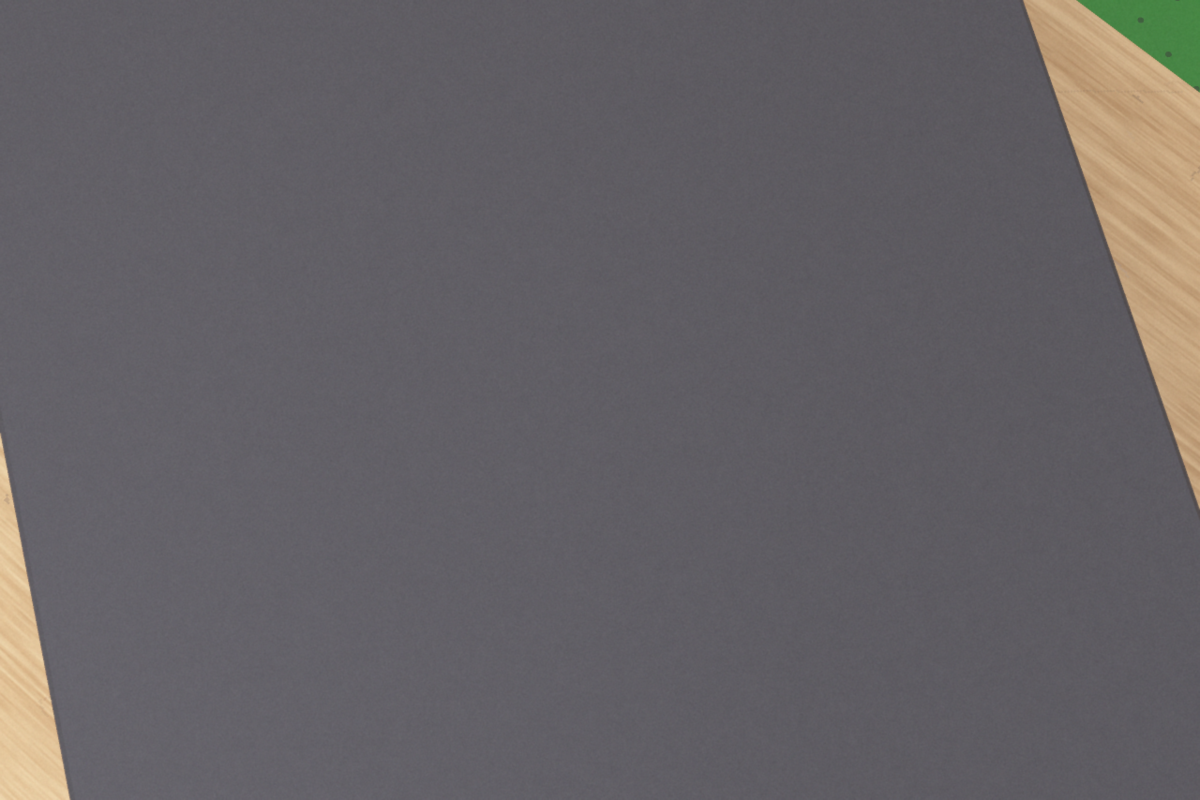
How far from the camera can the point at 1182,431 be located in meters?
0.48

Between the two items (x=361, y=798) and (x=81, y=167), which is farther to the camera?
(x=81, y=167)

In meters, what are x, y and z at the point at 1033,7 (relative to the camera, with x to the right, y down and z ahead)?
(0.076, -0.069, 0.506)

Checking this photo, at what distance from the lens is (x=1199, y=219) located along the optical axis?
1.610 ft

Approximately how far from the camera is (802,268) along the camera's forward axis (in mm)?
415

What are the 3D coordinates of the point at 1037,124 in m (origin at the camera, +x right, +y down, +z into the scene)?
(0.064, -0.041, 0.424)

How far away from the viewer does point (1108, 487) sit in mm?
403

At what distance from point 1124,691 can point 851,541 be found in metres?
0.04

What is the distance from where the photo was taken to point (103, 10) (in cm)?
42.9

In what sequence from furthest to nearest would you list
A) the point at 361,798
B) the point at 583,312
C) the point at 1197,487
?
1. the point at 1197,487
2. the point at 583,312
3. the point at 361,798

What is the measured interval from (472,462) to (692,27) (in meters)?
0.08

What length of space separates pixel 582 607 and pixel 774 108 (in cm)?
8.2

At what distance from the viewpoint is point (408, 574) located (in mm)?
398

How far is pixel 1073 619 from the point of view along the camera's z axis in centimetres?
39.6

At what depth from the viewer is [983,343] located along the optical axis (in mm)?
411

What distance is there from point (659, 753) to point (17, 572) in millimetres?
130

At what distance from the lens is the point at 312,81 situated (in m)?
0.42

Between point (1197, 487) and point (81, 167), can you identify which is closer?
point (81, 167)

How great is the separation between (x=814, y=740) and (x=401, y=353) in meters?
0.08

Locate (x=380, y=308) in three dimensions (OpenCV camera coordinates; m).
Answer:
(-0.031, -0.013, 0.412)

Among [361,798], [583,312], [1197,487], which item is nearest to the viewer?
[361,798]

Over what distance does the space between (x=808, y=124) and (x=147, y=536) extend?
11.3 cm
